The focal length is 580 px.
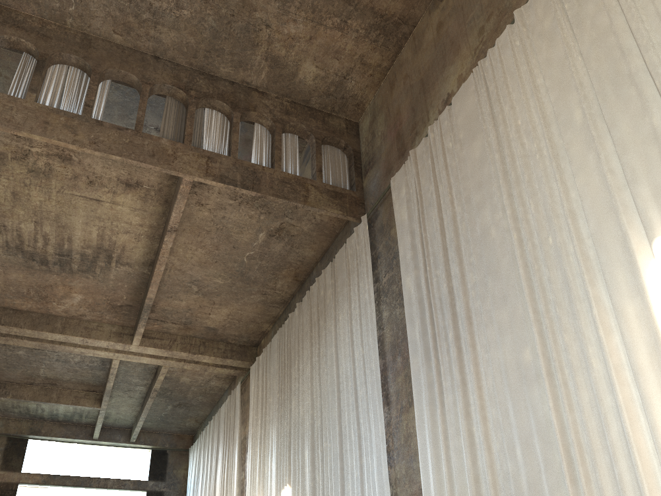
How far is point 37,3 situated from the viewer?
1101cm

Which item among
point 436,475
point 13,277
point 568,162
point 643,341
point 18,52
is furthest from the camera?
point 13,277

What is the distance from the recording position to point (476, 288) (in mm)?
7539

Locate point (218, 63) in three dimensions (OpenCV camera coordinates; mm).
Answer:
(-2219, -3623, 12095)

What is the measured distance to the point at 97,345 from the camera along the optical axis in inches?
624

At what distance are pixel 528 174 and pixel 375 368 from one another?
416 cm

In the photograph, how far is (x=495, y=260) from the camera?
7.29 m

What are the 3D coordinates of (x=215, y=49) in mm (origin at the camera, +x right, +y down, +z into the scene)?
(-2231, -3804, 11847)

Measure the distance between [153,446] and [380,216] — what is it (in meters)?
17.1

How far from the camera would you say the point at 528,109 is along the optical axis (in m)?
7.41

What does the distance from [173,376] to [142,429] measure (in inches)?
235

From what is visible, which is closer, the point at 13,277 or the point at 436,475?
the point at 436,475

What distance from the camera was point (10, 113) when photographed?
385 inches

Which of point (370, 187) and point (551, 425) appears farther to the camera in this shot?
point (370, 187)

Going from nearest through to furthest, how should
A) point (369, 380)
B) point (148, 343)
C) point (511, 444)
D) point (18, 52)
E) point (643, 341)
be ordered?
point (643, 341) < point (511, 444) < point (369, 380) < point (18, 52) < point (148, 343)

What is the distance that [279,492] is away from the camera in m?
12.5

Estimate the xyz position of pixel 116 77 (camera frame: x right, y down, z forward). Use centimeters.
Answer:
(-403, -317, 1145)

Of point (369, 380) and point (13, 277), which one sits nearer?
point (369, 380)

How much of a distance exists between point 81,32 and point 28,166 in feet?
8.81

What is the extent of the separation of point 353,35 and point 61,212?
686 cm

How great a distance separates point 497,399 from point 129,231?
9.07m

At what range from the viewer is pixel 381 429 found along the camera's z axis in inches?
353

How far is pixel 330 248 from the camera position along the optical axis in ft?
43.8
